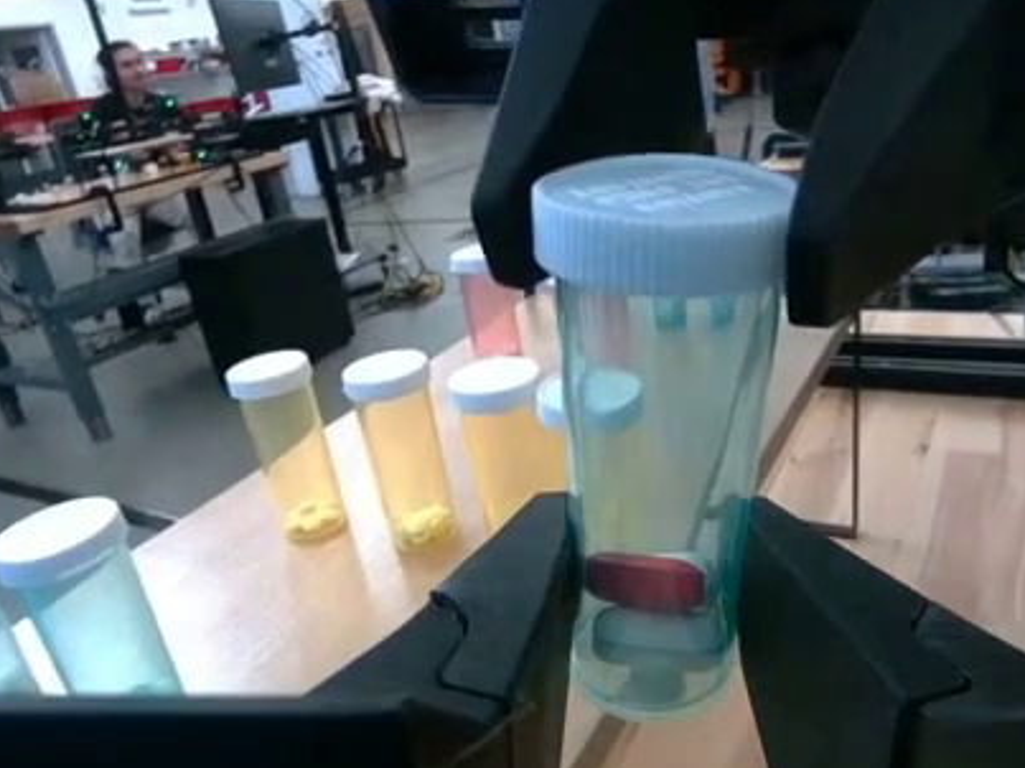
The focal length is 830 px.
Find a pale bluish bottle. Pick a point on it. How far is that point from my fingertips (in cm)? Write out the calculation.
Where the fingertips would meet: at (666, 537), depth ~ 11.0 cm
Pale bluish bottle: at (647, 438), depth ~ 8.4 cm
Forward = object depth - fingertip depth = 8.4 - 11.0 = -2.6 cm
Right of the fingertips ~ -0.4 cm
Down from the fingertips ~ -1.4 cm
Straight-line distance = sqrt(forward**2 + right**2 + down**2) = sqrt((-2.6)**2 + (-0.4)**2 + (-1.4)**2) = 3.0 cm
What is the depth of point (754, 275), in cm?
7.5
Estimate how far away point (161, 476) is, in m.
2.639
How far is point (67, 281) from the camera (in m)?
3.235
